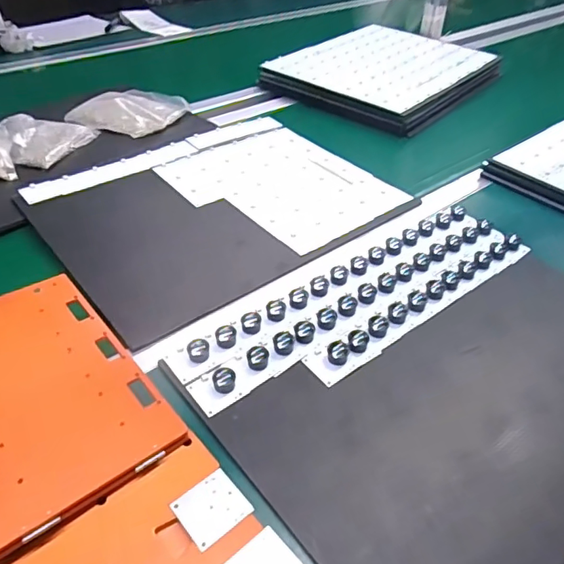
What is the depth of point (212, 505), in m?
0.384
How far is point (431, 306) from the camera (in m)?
0.601
